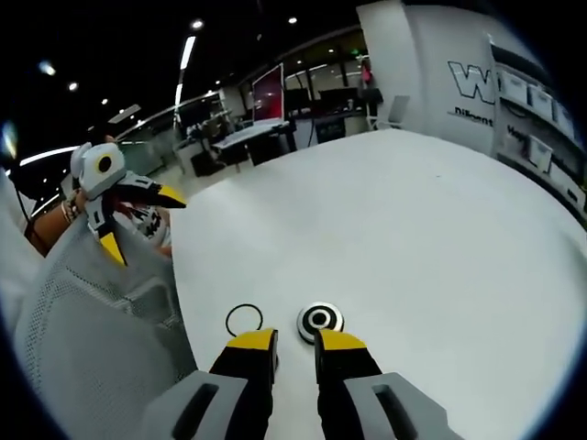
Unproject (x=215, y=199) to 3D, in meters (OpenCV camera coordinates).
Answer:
(-0.205, -0.085, 0.457)

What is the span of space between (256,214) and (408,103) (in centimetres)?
204.3

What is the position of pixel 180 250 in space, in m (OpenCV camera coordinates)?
(-0.212, 0.033, 0.311)

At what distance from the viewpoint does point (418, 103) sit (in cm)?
129.0

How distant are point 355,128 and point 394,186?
2055mm

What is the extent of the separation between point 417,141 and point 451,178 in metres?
0.405

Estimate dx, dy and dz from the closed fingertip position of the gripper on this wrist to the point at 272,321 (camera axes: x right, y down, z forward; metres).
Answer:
(-0.028, 0.030, 0.061)

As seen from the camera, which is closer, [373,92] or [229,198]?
[229,198]

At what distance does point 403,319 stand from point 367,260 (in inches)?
3.49

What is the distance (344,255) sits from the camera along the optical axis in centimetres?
24.3

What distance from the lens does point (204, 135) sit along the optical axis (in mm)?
3192

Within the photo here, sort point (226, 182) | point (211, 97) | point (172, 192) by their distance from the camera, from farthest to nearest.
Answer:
point (211, 97)
point (226, 182)
point (172, 192)

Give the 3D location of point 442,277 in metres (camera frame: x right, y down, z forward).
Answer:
(0.178, 0.054, 0.182)

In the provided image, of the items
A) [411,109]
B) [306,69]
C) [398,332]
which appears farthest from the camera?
[306,69]

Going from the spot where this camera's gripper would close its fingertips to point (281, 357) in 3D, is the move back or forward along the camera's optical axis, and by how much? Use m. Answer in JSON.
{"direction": "forward", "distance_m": 0.029}

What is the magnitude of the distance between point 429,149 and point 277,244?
68.1 centimetres

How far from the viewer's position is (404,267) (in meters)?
0.208

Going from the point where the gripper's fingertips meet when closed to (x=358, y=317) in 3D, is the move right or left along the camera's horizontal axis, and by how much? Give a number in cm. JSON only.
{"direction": "right", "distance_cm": 5.8}

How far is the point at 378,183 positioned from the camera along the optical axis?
1.252 ft

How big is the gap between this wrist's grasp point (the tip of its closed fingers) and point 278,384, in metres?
0.075

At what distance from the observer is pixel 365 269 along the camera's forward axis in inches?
8.57

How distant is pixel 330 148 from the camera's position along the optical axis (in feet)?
2.116

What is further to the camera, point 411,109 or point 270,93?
point 411,109

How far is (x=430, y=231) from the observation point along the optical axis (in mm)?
244

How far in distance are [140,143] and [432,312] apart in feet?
17.927

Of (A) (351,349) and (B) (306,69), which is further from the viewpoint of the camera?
(B) (306,69)

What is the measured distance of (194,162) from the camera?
326.1 centimetres
